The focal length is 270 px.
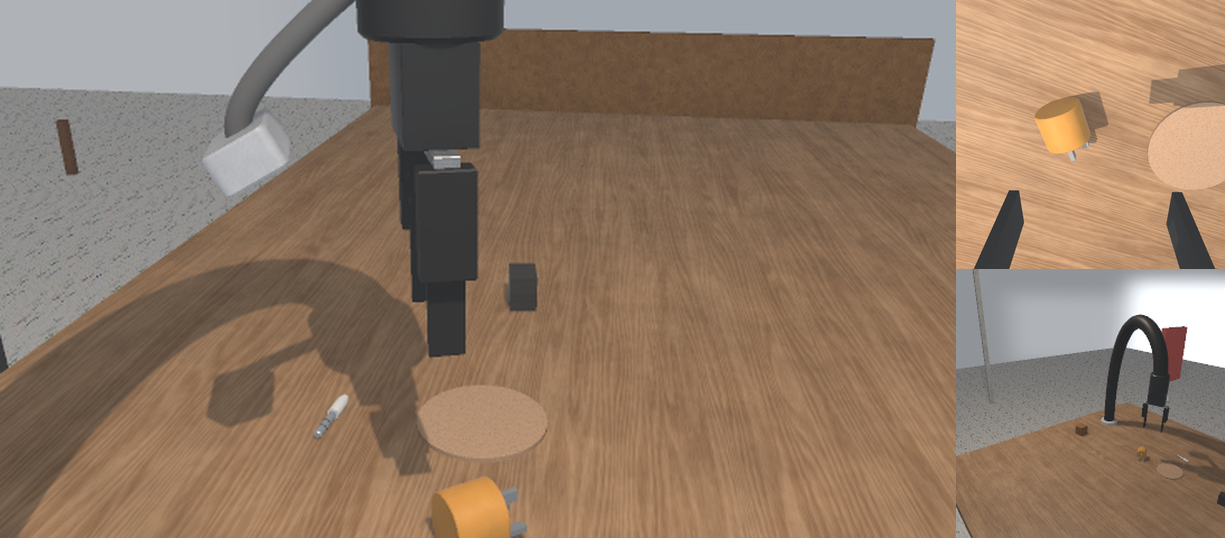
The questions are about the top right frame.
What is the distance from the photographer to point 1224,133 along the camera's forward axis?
0.258 m

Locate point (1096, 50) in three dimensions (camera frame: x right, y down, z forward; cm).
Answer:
(0.5, -7.3, 23.1)

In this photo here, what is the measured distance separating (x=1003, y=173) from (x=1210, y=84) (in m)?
0.231

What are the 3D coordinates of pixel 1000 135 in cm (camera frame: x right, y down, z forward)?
(-9.3, 0.1, 27.4)

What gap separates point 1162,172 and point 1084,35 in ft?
0.523

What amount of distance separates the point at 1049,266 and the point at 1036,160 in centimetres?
17.5

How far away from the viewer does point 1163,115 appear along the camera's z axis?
0.256 meters

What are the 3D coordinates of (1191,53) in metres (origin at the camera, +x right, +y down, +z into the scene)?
(0.087, -0.069, 0.229)

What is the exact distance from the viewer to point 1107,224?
0.326m

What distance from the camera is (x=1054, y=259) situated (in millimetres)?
361

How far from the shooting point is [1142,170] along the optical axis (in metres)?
0.287

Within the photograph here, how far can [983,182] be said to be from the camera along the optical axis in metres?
0.304

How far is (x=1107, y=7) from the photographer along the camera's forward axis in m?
0.215

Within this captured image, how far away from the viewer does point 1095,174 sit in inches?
11.51

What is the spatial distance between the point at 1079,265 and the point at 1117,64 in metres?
0.277

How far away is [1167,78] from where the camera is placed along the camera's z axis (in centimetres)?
23.9
